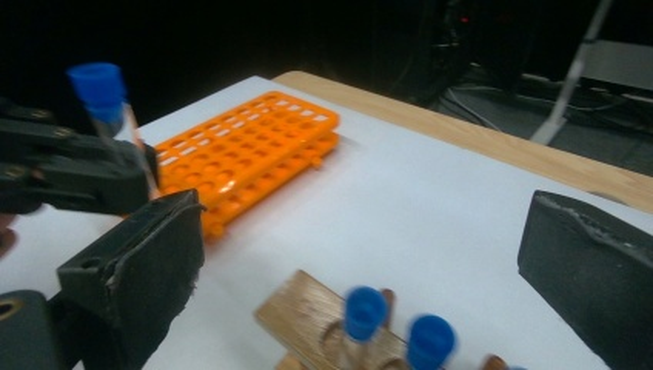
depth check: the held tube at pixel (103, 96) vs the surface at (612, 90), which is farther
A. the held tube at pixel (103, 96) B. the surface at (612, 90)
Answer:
B
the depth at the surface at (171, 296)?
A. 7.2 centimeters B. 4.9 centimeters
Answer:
A
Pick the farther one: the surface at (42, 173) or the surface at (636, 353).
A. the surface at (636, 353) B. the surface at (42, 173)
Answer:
B
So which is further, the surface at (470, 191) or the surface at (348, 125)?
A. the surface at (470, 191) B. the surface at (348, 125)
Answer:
B
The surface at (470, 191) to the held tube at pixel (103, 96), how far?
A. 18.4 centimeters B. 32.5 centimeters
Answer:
B
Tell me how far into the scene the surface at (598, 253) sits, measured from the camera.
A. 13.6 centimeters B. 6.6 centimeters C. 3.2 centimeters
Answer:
B
